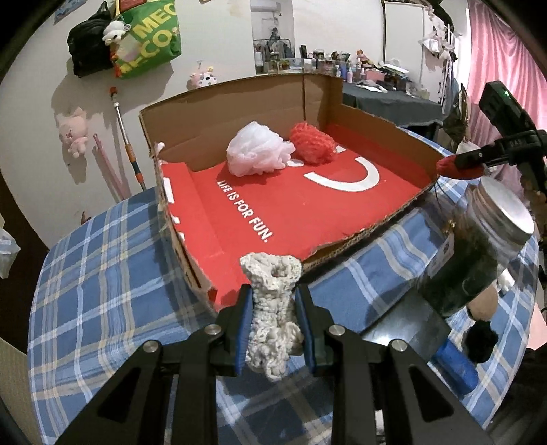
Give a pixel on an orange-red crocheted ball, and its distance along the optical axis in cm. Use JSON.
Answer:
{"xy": [312, 144], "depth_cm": 29.9}

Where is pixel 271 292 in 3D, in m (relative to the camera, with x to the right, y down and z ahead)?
(-0.001, 0.029, 0.110)

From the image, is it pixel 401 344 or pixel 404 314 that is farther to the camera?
pixel 404 314

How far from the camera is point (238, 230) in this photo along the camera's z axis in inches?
8.99

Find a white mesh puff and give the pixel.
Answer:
(258, 151)

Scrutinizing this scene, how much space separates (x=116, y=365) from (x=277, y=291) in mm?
174

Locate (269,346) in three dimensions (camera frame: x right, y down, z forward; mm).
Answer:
(-2, 50, 88)

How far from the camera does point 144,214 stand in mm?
267

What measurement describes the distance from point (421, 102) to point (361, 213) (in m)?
1.351

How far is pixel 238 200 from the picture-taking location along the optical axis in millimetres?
264

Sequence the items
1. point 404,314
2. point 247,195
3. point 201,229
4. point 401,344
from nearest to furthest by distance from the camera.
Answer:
point 401,344 → point 404,314 → point 201,229 → point 247,195

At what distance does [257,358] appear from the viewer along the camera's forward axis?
9.0cm

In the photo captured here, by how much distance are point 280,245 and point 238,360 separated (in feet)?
0.492

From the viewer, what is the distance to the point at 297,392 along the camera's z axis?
0.399 feet

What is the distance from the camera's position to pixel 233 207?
0.257m

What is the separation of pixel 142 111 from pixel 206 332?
298 millimetres

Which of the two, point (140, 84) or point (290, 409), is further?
point (140, 84)

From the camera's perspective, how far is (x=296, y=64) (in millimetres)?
980

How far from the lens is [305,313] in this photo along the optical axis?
3.62 inches

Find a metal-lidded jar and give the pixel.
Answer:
(478, 246)
